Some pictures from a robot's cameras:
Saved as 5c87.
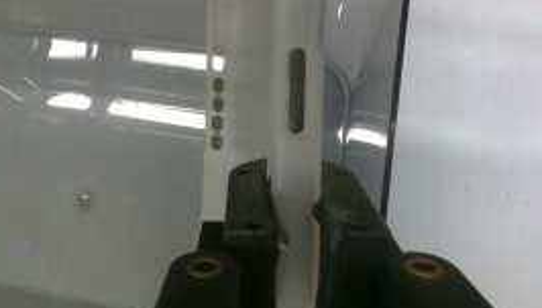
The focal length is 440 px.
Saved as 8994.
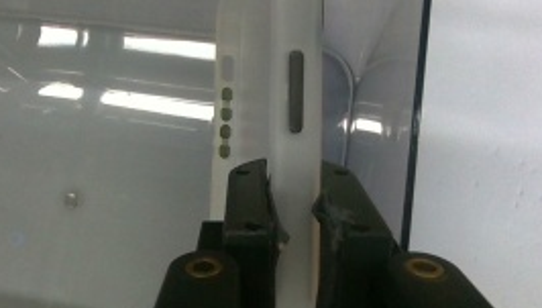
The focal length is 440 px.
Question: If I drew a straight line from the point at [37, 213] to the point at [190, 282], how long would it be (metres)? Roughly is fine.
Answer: 0.15 m

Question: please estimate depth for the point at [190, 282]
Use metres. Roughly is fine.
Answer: 0.07 m

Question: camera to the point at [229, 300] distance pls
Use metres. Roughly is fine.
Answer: 0.06 m

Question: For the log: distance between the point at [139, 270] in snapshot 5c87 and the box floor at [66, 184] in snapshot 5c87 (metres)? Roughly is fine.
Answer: 0.05 m

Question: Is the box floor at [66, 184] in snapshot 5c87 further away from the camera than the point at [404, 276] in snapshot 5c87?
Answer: yes

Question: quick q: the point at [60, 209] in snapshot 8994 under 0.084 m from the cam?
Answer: no

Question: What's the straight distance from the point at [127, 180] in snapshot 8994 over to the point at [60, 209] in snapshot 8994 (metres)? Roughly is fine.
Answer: 0.03 m

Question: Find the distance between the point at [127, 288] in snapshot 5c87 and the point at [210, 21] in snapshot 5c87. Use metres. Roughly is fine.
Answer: 0.13 m

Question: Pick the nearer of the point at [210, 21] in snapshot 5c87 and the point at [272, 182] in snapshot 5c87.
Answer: the point at [272, 182] in snapshot 5c87

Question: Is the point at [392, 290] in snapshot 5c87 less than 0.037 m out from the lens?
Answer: no

